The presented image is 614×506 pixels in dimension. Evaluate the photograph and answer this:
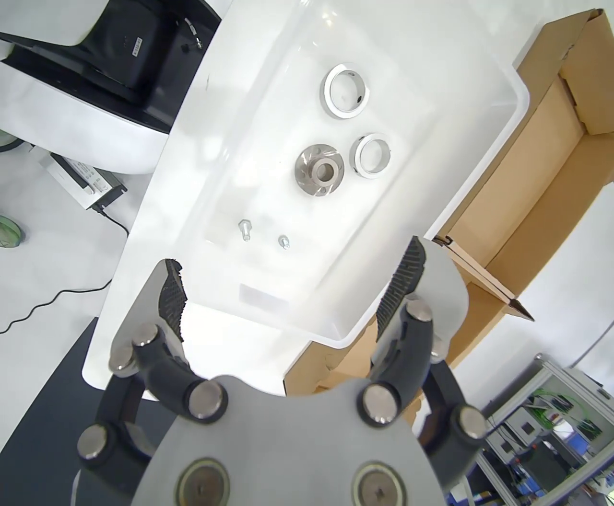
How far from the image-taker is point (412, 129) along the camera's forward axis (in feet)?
0.87

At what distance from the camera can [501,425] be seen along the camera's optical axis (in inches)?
82.04

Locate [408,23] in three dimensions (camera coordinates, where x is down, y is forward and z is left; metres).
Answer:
(-0.224, 0.221, -0.116)

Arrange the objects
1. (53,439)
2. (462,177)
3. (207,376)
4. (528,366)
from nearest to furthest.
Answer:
(462,177) → (207,376) → (53,439) → (528,366)

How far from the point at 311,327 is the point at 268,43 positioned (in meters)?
0.28

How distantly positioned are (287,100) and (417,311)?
0.752ft

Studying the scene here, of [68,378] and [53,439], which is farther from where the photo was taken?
[68,378]

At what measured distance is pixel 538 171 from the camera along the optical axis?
33.3 centimetres

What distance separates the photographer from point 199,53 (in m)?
0.56

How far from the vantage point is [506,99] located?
193 mm

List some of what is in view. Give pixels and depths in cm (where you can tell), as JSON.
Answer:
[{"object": "larger ring", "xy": [345, 92]}, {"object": "flanged hub", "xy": [319, 170], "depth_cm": 24.5}, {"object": "smaller ring", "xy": [372, 155]}]

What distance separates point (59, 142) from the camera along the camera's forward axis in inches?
19.08

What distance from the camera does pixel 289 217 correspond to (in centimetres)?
27.9

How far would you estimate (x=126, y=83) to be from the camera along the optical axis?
52.8cm

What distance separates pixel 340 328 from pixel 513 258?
0.34m

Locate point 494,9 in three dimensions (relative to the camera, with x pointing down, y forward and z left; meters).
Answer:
(-0.266, 0.228, -0.228)

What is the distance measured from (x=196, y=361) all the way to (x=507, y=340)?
8.105 ft
